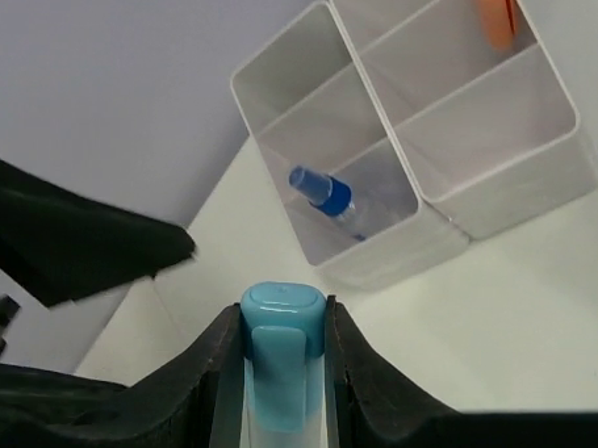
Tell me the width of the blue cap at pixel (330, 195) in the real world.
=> Something like 2.0cm.
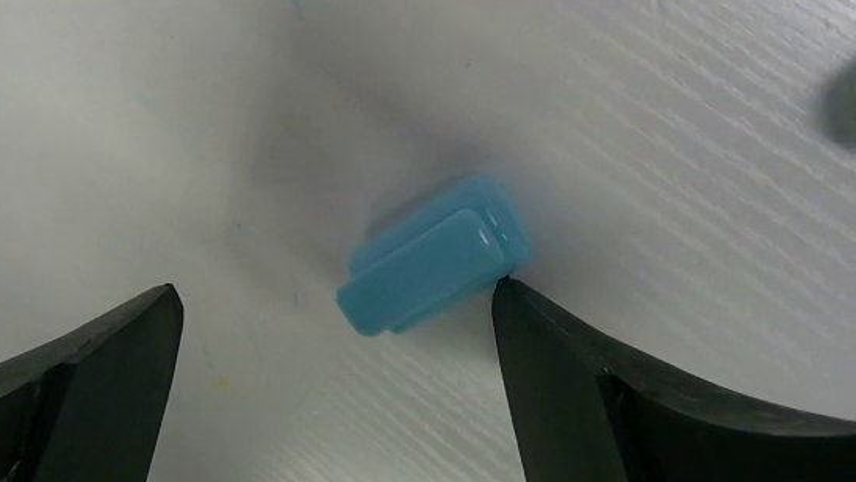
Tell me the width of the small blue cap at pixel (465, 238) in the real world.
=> Something like 2.5cm.
